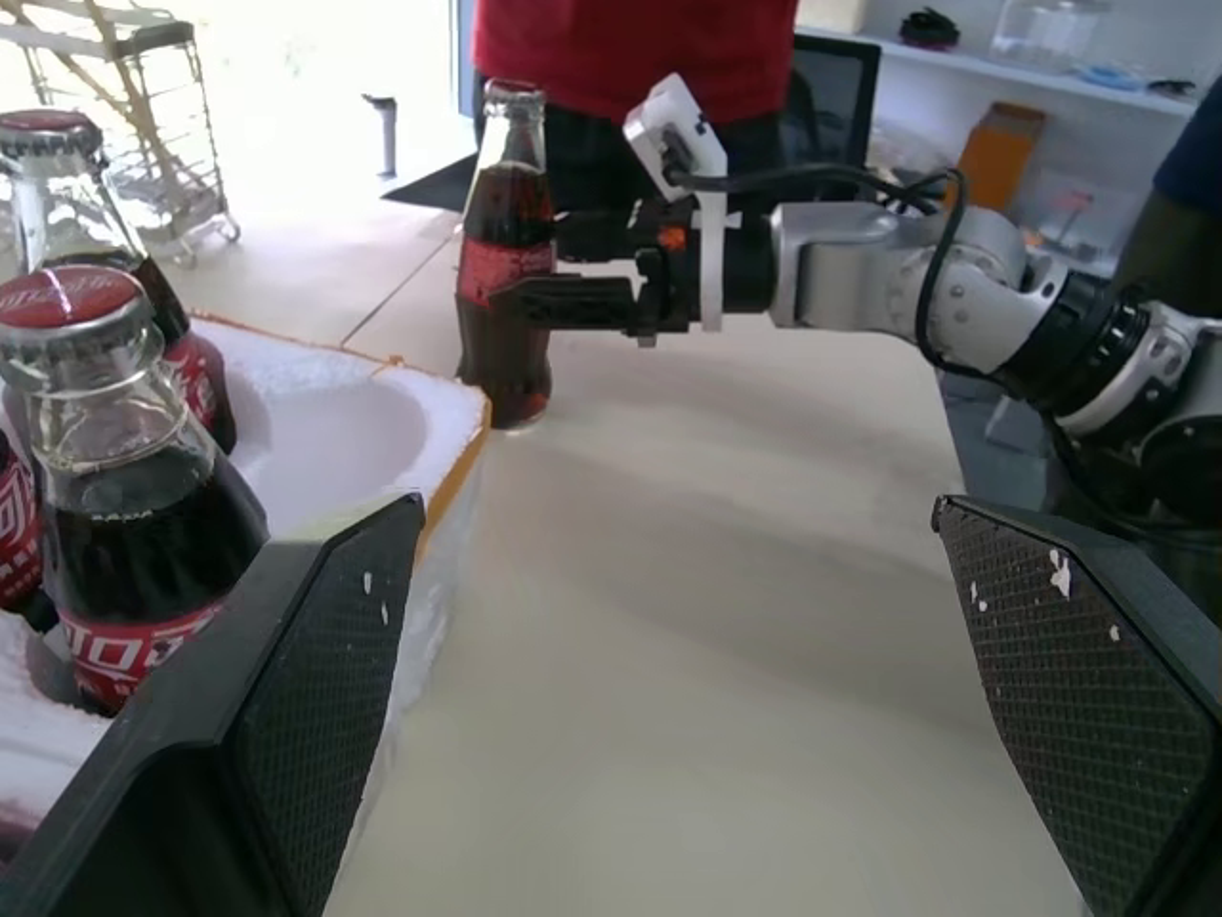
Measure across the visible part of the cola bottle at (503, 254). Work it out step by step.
Physical size ~ 4.7 cm
Endpoints: (462, 253), (555, 256)
Size in pixels = sqrt((555 - 462)**2 + (256 - 253)**2) = 93 px
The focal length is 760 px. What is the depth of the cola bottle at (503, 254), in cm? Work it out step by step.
Depth = focal length * physical size / size in pixels = 760 * 4.7 / 93 = 38.4 cm
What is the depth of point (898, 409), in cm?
49.6
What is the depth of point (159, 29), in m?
0.478
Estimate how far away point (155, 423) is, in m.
0.159
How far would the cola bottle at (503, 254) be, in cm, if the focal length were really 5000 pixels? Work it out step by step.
Depth = focal length * physical size / size in pixels = 5000 * 4.7 / 93 = 252.7 cm
